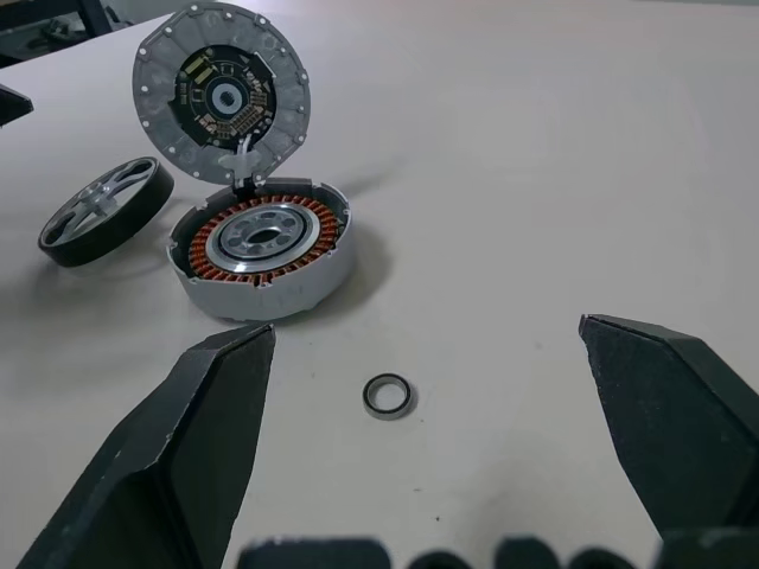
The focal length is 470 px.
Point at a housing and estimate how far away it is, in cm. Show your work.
Position in the image: (285, 293)
Edges: (175, 268), (353, 232)
Size in pixels = √((353 − 175)² + (268 − 232)²) = 182 px
Physical size ≈ 9.1 cm
Distance = focal length × physical size ÷ size in pixels = 470 × 9.1 ÷ 182 = 23.5 cm
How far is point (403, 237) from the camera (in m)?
0.271
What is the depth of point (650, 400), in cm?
7.9
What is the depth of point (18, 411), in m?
0.203
